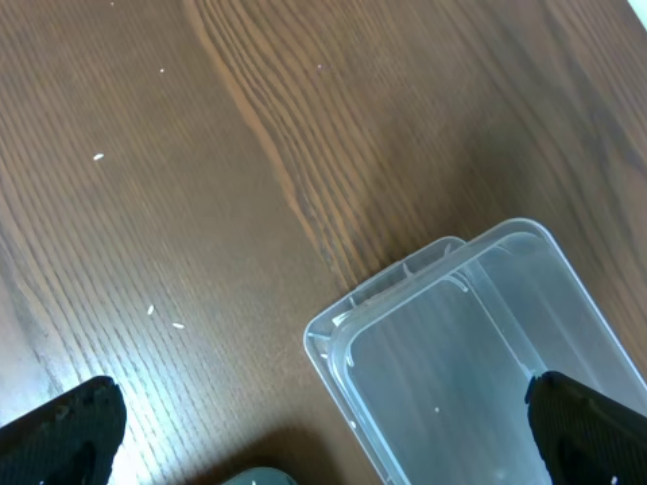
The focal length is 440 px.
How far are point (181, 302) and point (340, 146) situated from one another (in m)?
0.161

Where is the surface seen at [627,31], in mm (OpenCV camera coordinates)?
(271, -188, 386)

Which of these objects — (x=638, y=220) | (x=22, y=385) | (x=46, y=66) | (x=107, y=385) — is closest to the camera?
(x=107, y=385)

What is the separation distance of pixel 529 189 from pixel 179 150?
27.1 cm

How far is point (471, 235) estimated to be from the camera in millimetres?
336

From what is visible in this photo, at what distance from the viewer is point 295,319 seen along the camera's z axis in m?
0.307

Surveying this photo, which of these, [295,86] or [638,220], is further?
[638,220]

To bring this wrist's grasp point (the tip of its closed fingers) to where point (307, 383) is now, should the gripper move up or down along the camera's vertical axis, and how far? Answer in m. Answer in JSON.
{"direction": "down", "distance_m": 0.063}

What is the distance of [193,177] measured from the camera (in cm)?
31.2

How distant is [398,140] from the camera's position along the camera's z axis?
0.339 meters

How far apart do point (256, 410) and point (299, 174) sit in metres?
0.168

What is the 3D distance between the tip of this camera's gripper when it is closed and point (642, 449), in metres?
0.058

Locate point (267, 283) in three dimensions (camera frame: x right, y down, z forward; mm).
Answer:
(-39, 29, 308)

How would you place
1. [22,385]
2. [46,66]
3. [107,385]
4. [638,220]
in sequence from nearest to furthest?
1. [107,385]
2. [22,385]
3. [46,66]
4. [638,220]

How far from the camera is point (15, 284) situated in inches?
11.21

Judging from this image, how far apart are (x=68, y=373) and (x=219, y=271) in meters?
0.116

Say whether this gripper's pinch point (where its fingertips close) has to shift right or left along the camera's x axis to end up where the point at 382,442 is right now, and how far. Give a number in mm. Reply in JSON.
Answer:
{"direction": "right", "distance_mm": 42}

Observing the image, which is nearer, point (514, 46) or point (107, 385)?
point (107, 385)

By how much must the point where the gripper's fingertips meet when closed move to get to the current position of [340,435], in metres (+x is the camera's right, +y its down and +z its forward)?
(0.013, 0.099, 0.204)

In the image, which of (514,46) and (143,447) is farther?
(514,46)

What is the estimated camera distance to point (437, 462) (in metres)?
0.303

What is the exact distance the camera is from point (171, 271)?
0.984 ft

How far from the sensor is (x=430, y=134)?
0.344 metres

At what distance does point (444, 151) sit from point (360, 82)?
85 mm

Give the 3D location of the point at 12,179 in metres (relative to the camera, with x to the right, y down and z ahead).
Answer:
(-0.211, -0.043, 0.294)

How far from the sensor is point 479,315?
0.322 m

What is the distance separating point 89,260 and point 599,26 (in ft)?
1.504
